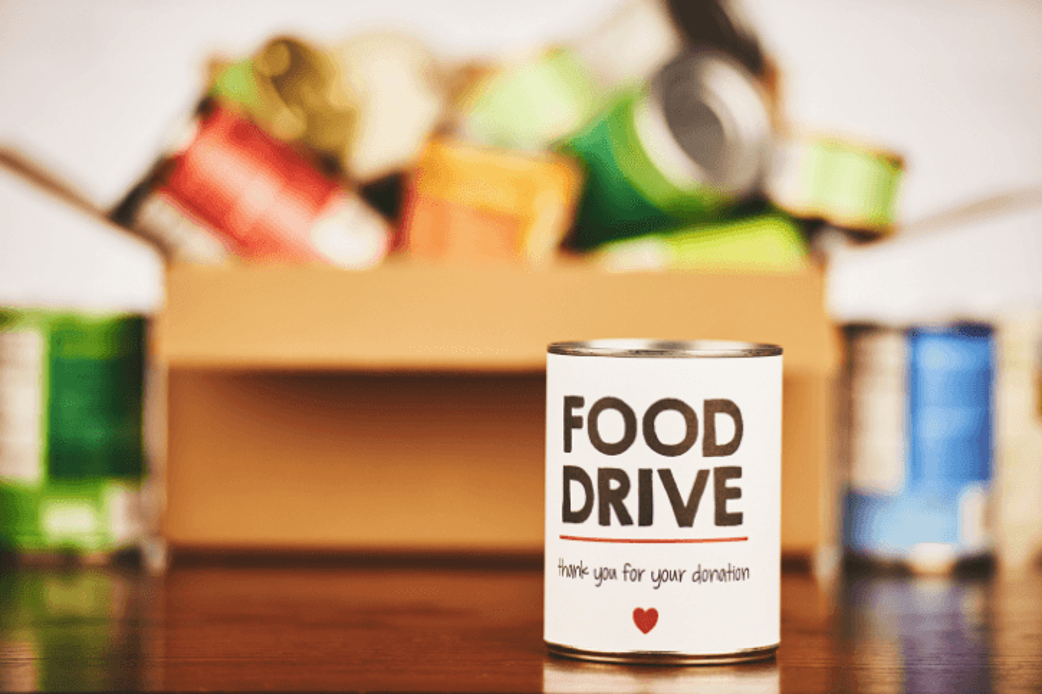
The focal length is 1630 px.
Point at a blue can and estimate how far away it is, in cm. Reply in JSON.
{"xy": [919, 444], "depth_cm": 76.9}
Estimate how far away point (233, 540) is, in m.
0.78
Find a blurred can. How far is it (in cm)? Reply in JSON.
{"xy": [252, 201], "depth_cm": 74.4}
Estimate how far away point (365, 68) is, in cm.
80.4
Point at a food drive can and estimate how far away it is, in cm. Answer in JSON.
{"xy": [664, 502], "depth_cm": 57.9}
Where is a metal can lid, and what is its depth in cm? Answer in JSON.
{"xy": [664, 348], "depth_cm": 61.7}
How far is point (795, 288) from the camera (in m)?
0.74
